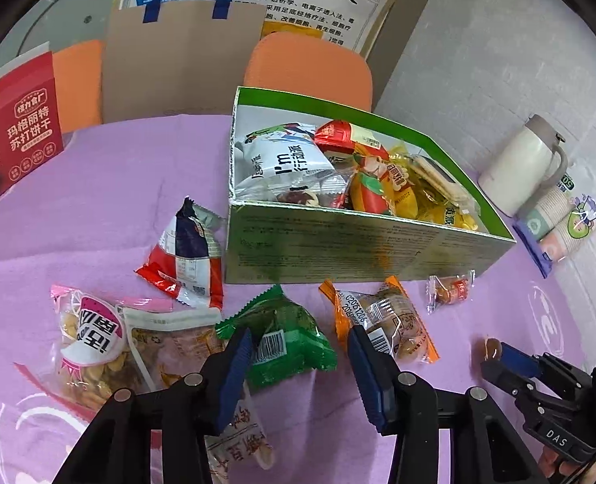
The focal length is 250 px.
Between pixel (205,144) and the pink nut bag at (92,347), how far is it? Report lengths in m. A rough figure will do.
0.24 meters.

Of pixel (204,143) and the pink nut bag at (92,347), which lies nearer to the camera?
The pink nut bag at (92,347).

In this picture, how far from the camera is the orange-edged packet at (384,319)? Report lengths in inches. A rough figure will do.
5 inches.

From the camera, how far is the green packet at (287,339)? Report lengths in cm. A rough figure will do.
10 centimeters.

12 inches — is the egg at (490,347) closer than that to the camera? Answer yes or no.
Yes.

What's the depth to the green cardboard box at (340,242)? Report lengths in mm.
140 millimeters.

